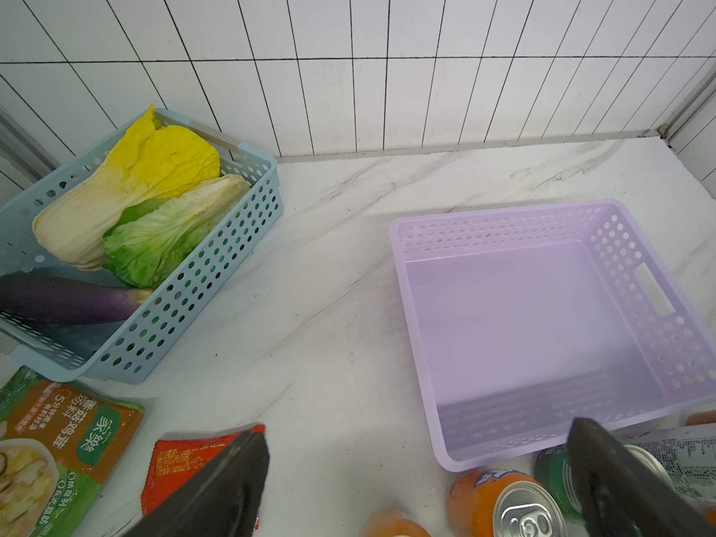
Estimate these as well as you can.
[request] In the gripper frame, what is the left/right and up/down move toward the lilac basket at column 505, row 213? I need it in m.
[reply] right by 0.138 m, down by 0.030 m
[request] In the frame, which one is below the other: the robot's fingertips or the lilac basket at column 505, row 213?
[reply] the robot's fingertips
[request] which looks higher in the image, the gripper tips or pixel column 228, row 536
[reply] the gripper tips
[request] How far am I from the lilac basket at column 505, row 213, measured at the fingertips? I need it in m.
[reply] 0.352 m
